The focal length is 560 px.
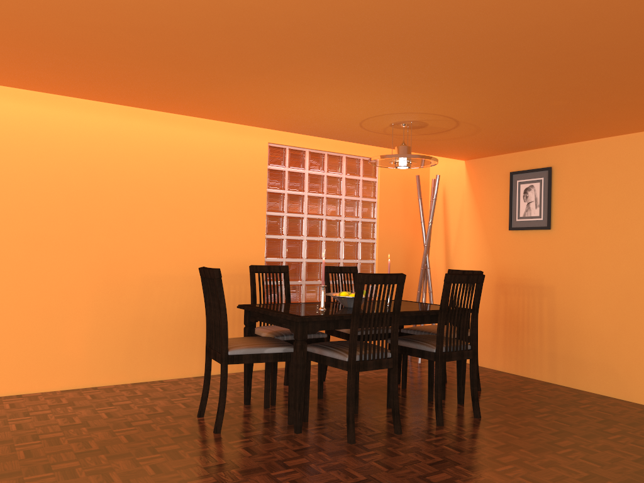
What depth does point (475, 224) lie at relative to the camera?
15.3 ft

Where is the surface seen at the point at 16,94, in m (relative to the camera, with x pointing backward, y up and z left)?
(-3.31, 0.87, 1.81)

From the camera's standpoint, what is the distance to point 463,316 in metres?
3.35

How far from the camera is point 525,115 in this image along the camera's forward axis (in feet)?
10.5

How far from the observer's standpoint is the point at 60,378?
3.44 metres

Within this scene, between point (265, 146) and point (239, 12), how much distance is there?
229cm

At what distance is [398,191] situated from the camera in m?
4.93

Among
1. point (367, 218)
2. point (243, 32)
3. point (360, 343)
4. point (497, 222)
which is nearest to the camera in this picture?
point (243, 32)

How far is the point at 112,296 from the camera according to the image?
360 centimetres

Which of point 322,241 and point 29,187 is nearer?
point 29,187

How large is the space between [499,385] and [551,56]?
2401 mm

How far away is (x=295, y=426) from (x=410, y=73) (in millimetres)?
1766

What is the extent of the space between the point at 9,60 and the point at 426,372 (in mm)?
3349

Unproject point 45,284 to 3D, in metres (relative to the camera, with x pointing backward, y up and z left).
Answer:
(-3.39, -0.26, 1.68)

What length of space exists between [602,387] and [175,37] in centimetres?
337

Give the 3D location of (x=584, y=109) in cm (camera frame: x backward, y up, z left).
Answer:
(-306, 72, -144)

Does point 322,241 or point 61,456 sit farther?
point 322,241

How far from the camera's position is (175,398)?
3.32 m

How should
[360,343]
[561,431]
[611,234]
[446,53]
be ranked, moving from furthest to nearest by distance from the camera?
[611,234] > [561,431] > [360,343] > [446,53]

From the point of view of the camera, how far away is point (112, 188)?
3607mm

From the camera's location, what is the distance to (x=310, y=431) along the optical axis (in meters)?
2.78

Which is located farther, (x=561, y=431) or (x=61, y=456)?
(x=561, y=431)

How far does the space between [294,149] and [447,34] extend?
2.39 meters
